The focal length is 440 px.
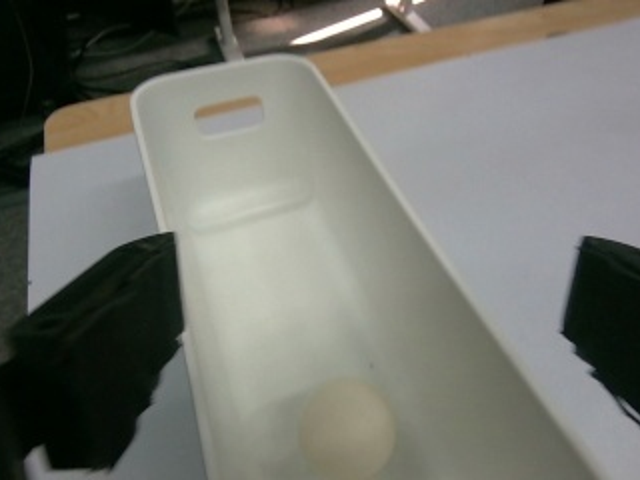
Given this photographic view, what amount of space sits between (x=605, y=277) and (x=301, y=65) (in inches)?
8.14

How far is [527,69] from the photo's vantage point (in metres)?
0.412

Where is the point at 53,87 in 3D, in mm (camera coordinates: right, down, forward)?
(-831, -477, 1372)

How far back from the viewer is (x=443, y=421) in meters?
0.198

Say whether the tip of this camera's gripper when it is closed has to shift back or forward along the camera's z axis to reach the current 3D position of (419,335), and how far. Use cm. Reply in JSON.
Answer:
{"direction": "forward", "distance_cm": 8.4}

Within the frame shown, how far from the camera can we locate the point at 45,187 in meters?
0.322

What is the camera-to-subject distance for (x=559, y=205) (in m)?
0.300

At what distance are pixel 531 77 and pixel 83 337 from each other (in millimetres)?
445

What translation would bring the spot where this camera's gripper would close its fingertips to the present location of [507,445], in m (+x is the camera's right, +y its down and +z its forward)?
(0.052, 0.064, 0.035)

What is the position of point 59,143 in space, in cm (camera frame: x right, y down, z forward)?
(-23.0, -8.6, 38.8)

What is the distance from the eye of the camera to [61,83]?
1.386 meters

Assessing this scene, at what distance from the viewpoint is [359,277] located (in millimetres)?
255

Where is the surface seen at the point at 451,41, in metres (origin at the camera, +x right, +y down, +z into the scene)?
(0.150, -0.227, 0.488)

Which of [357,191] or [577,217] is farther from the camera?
[577,217]

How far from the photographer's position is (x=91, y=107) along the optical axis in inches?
16.53

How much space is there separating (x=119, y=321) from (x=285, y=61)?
21.1 cm

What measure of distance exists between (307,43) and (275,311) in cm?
166.7

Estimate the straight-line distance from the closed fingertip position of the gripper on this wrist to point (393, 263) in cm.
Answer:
9.0

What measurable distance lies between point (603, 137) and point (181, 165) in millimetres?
329

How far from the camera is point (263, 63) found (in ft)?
0.806

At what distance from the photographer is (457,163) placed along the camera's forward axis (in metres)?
0.329

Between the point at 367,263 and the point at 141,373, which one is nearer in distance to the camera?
the point at 141,373

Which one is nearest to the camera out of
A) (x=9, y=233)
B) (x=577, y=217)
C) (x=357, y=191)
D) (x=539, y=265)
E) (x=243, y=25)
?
(x=357, y=191)

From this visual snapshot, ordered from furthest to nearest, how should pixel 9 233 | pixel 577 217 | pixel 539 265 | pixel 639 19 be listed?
1. pixel 9 233
2. pixel 639 19
3. pixel 577 217
4. pixel 539 265

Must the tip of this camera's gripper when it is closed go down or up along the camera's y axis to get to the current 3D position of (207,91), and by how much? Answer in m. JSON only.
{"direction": "up", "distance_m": 0.091}

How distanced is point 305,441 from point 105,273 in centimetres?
16.0

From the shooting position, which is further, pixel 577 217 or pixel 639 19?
pixel 639 19
